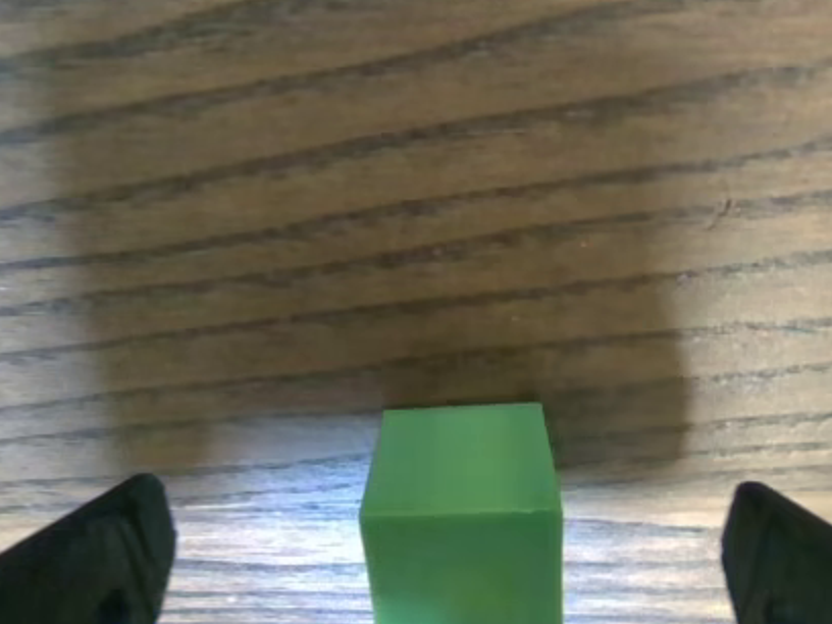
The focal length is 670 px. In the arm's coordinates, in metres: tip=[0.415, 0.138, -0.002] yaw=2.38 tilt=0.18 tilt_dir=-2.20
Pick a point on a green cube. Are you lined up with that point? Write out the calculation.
Green cube: pixel (461, 529)
Where the gripper would land: (445, 515)
Gap right in the image ≈ 0.002 m
Gap up in the image ≈ 0.006 m, after correcting for the viewing angle (in raw pixels, the point is below the landing spot)
Image right, in the arm's axes = (cos(yaw), sin(yaw)) = (cos(2.38), sin(2.38)) = (-0.724, 0.690)
Image up, in the arm's axes = (-sin(yaw), cos(yaw)) = (-0.690, -0.724)
Move = gap right × image right + gap up × image up = 0.002 × (-0.724, 0.690) + 0.006 × (-0.690, -0.724) = (-0.006, -0.003) m
Goal = tip + move = (0.415, 0.138) + (-0.006, -0.003) = (0.409, 0.135) m
Distance to move = √((-0.006)² + (-0.003)²) = 0.007 m
Lined up (within 0.02 m)? 0.007 < 0.02, so yes
